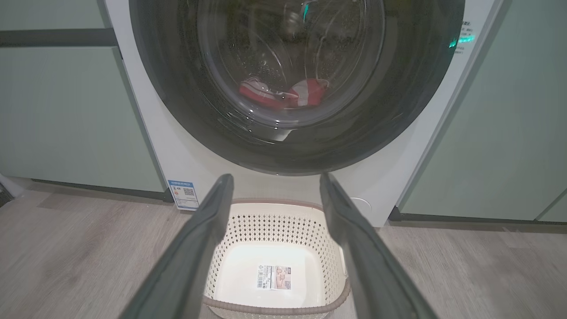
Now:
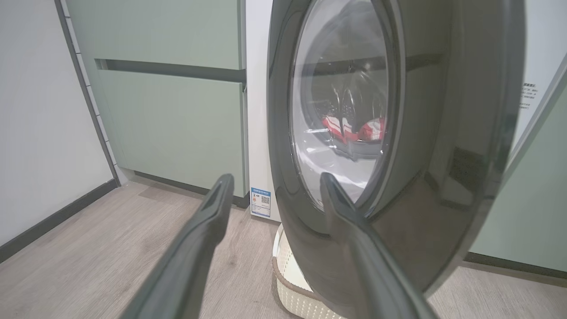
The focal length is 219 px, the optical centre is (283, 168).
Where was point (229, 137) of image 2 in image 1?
[121, 122]
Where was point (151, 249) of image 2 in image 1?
[55, 273]
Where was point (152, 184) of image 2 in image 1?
[55, 190]
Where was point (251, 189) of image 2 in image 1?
[169, 182]
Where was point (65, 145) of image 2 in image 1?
out of view
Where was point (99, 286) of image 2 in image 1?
out of view
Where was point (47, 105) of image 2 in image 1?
out of view
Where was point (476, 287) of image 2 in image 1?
[417, 246]
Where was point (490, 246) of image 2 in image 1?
[428, 205]
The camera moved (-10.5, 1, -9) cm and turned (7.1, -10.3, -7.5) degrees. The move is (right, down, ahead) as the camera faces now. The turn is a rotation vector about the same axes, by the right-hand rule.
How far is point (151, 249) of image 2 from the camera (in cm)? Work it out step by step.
Match in image 1: (55, 273)
Lens distortion: too large to triangulate
Depth ≈ 68.4 cm
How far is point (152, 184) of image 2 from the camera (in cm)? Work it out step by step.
Match in image 1: (55, 190)
Lens distortion: too large to triangulate
Depth ≈ 97.8 cm
